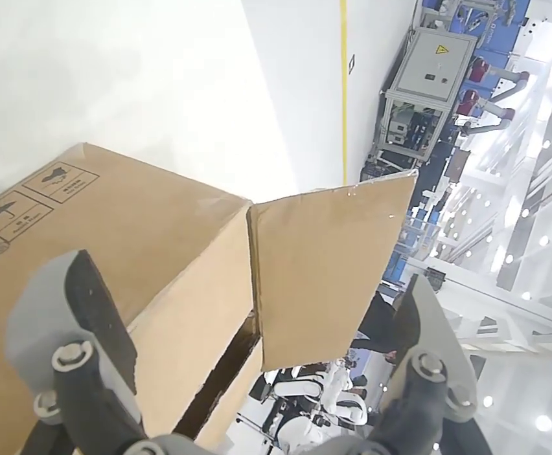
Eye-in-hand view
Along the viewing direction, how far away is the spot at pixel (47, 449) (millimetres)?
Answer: 65 mm
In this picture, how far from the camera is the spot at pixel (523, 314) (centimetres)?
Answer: 582.1 cm
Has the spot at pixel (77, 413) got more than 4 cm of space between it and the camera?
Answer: yes
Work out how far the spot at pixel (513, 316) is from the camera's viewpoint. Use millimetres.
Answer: 5948 mm
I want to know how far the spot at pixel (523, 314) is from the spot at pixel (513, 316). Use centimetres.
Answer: 18.1 cm
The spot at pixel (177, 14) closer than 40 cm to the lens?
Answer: yes
